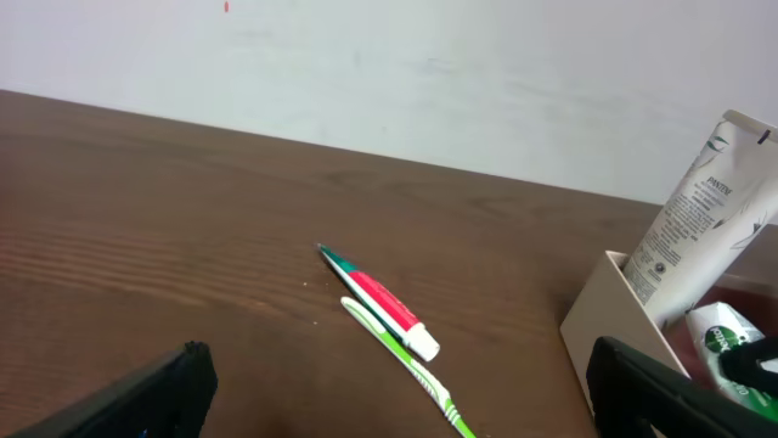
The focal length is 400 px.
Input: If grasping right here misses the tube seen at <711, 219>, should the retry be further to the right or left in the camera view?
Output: Right
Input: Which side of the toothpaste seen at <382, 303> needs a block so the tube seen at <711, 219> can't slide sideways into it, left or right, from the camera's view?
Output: Right
